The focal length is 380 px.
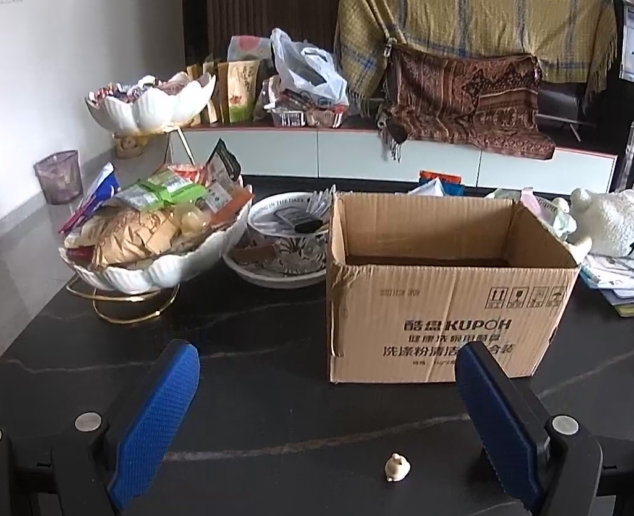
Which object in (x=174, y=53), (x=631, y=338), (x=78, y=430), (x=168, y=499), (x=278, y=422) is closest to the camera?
(x=78, y=430)

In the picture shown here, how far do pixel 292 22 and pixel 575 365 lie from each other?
1725 mm

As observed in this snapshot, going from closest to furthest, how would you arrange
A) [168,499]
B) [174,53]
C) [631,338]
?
[168,499] < [631,338] < [174,53]

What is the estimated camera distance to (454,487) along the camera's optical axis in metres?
0.277

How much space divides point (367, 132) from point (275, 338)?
1.123 meters

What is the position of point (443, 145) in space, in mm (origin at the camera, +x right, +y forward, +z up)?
(483, 1358, 428)

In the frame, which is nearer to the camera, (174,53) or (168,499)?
(168,499)

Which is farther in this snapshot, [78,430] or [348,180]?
[348,180]

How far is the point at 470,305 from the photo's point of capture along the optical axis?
1.025ft

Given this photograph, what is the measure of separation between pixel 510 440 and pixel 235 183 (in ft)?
1.590

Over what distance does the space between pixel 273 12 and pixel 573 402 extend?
1823mm

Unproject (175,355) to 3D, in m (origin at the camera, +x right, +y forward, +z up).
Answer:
(-0.041, 0.103, -0.029)

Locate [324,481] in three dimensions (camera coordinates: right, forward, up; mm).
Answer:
(6, 294, -195)

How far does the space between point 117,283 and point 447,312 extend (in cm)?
34.1

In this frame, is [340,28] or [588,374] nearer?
[588,374]

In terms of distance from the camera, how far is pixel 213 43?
1.624m

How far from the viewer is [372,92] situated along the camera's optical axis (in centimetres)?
149.5

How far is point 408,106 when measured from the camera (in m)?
1.496

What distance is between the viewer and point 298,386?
0.387 m

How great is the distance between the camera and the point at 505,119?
4.785ft

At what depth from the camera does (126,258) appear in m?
0.395

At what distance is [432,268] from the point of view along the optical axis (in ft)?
0.976

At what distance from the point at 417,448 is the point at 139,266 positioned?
0.342m
